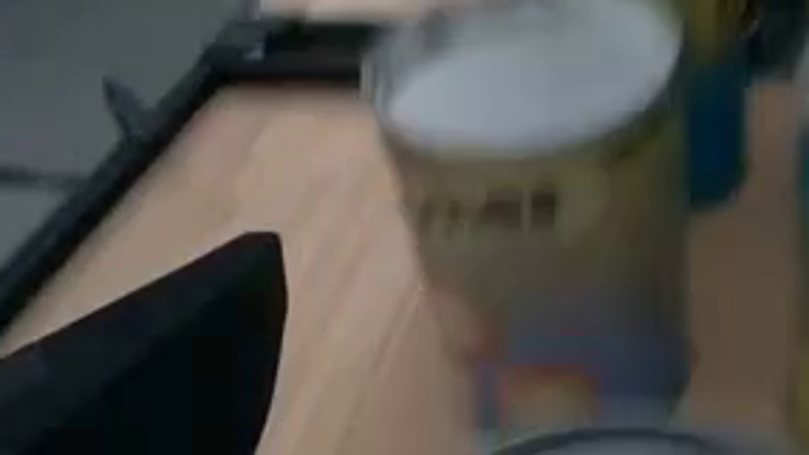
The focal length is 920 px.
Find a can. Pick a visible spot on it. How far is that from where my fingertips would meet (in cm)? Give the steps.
Where the fingertips would meet: at (600, 289), depth: about 11.0 cm
Can: at (524, 80), depth: about 18.1 cm
Ahead = object depth - fingertip depth = 18.1 - 11.0 = 7.1 cm
Right of the fingertips: about -0.8 cm
Down from the fingertips: about -2.9 cm
Straight-line distance = sqrt(ahead^2 + right^2 + down^2) = sqrt(7.1^2 + (-0.8)^2 + (-2.9)^2) = 7.7 cm
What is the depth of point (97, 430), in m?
0.064
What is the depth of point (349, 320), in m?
0.470
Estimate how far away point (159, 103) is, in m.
0.650
